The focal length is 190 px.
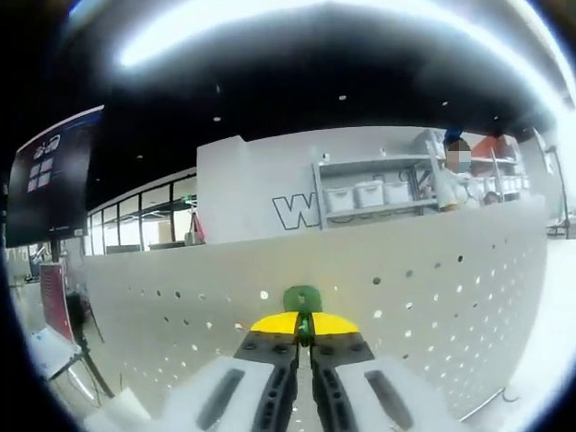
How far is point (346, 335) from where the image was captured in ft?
0.356

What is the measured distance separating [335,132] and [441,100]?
1.808 m

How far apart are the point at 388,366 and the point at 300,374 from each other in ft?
0.443

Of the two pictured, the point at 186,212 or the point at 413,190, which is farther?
the point at 186,212

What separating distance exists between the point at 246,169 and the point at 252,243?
2.785 meters

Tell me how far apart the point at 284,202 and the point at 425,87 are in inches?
101.49

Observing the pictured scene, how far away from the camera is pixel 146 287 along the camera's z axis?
0.138 m

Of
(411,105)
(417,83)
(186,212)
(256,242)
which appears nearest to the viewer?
(256,242)

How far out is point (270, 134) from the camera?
2766mm

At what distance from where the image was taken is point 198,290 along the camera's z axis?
130 millimetres

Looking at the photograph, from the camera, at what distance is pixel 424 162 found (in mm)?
2124

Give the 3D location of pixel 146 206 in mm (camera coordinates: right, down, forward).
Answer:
(-3254, -231, 3628)

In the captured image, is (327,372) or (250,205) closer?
(327,372)

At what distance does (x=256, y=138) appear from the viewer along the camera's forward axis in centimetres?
281.9

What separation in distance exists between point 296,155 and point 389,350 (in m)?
2.757

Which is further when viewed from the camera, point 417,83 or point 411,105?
point 411,105

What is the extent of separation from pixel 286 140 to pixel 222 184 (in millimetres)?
1126

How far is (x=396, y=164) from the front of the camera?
220.6 centimetres

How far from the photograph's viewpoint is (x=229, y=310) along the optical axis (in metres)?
0.126

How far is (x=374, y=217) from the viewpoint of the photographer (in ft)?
7.740

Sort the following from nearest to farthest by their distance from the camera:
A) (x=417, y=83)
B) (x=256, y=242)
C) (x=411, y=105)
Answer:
(x=256, y=242)
(x=417, y=83)
(x=411, y=105)

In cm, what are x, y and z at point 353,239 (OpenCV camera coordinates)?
(4.1, 1.5, 11.9)

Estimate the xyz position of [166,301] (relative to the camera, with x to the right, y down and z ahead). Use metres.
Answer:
(-0.107, 0.073, 0.133)
